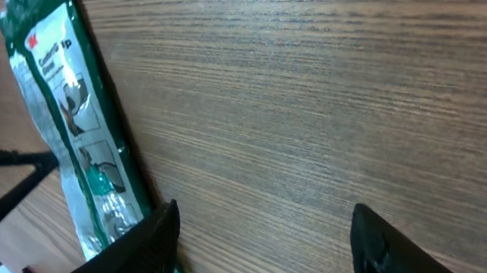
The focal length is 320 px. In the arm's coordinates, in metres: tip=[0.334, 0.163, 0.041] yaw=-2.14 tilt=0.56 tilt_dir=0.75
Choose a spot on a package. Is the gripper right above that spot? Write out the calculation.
Package: at (53, 58)
Spot straight below the gripper: (330, 151)
Error right in the image ≈ -0.220 m
Error up in the image ≈ 0.022 m
Image right, in the arm's axes = (cos(yaw), sin(yaw)) = (cos(-2.14), sin(-2.14)) = (-0.539, -0.842)
Image up, in the arm's axes = (-sin(yaw), cos(yaw)) = (0.842, -0.539)
Move = error right × image right + error up × image up = -0.220 × (-0.539, -0.842) + 0.022 × (0.842, -0.539) = (0.137, 0.173) m
Target = tip + move = (0.334, 0.163) + (0.137, 0.173) = (0.471, 0.336) m
Distance to move = √(0.137² + 0.173²) = 0.221 m
Lined up (within 0.02 m)? 0.221 ≥ 0.02, so no
